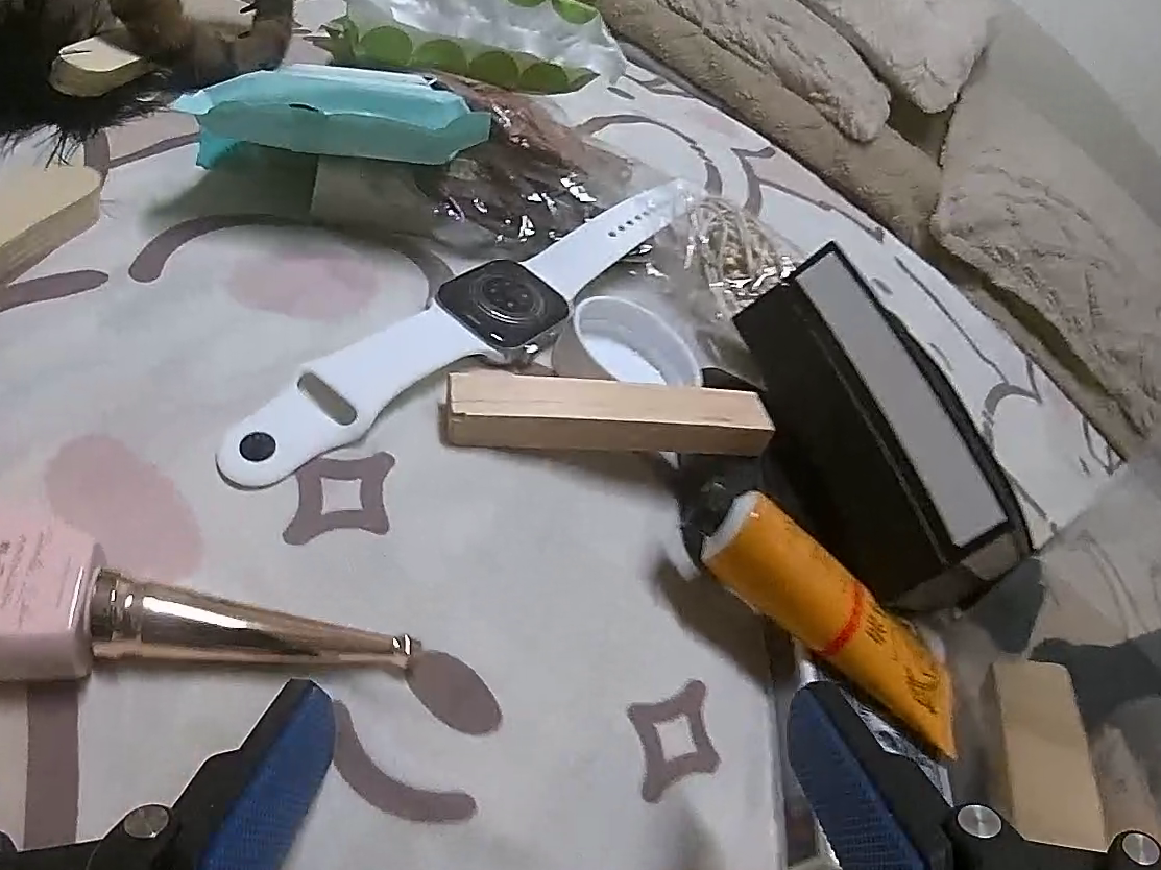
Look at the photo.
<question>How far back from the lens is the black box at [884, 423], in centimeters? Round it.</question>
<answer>17 centimeters</answer>
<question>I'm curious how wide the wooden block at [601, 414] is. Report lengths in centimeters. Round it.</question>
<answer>2 centimeters</answer>
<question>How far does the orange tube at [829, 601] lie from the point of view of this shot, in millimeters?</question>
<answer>154 millimeters</answer>
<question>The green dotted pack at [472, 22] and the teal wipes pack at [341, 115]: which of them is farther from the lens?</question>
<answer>the green dotted pack</answer>
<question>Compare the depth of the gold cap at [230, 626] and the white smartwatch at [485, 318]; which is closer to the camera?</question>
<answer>the gold cap</answer>
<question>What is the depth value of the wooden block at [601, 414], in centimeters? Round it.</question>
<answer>17 centimeters</answer>
